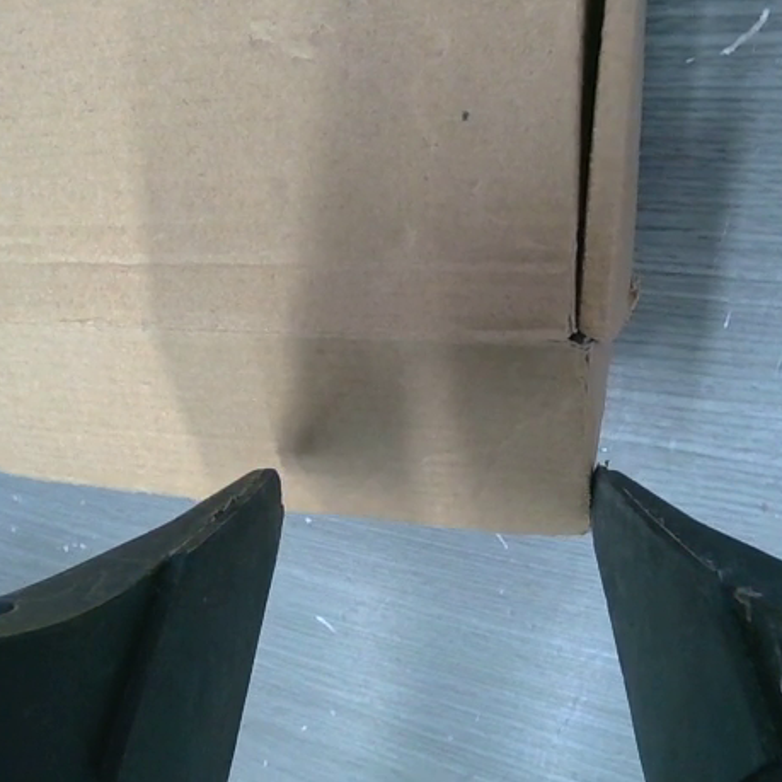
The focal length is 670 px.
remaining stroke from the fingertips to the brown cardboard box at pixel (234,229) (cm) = 3.6
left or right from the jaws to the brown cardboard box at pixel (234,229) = left
